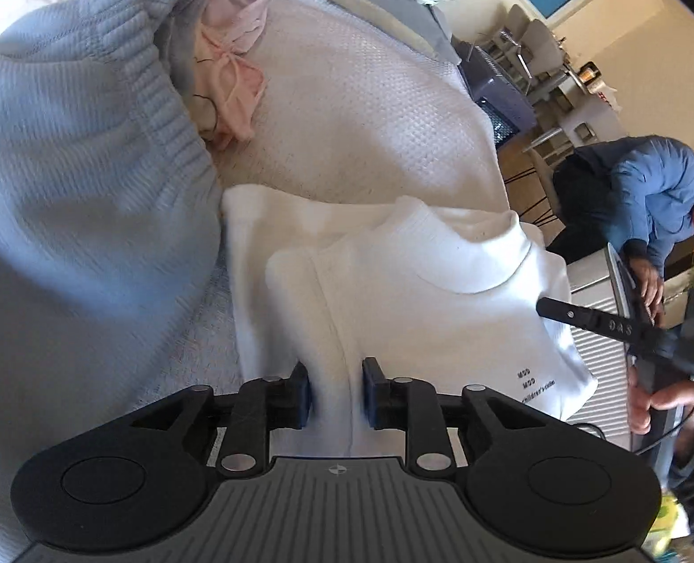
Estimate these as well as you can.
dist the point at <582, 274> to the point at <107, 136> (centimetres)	82.3
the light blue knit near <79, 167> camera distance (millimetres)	80
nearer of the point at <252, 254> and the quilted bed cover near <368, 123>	point at <252, 254>
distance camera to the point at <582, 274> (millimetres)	624
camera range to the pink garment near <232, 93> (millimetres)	174
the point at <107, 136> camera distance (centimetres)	8.6
